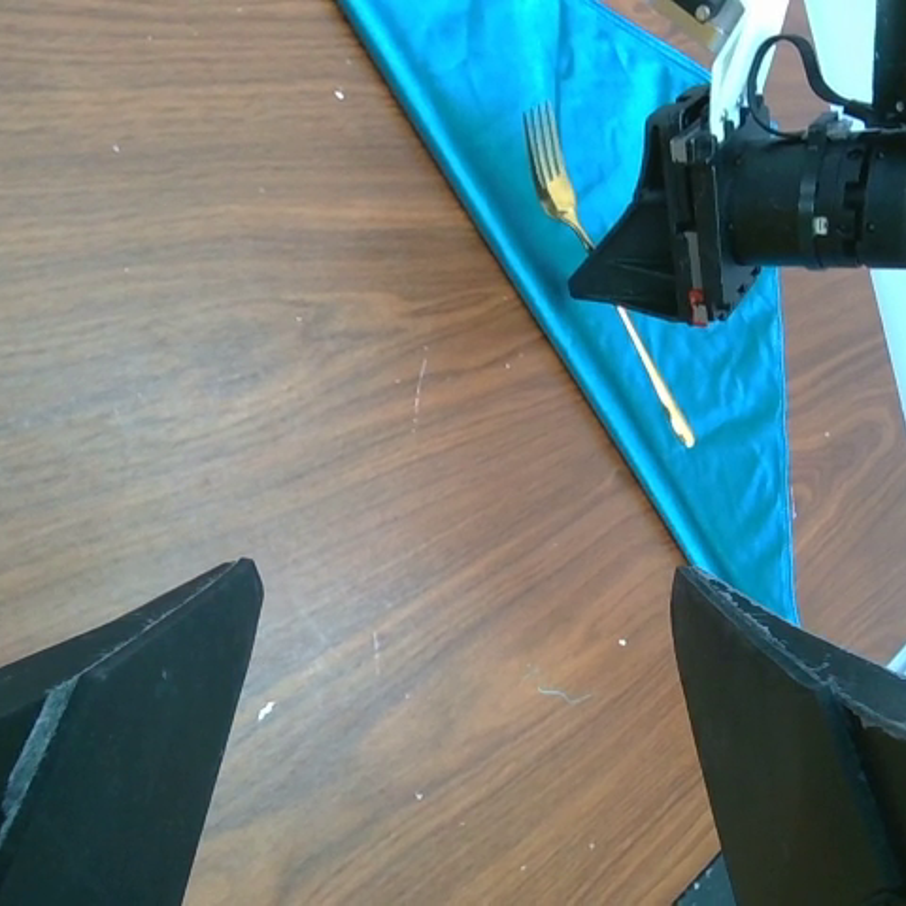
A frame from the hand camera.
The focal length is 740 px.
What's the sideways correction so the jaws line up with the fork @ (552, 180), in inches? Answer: Best guess: 1.5 inches right.
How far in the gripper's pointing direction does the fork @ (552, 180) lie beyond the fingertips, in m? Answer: That'd be 0.315 meters.
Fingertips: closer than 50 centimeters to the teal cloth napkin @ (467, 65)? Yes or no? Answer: yes
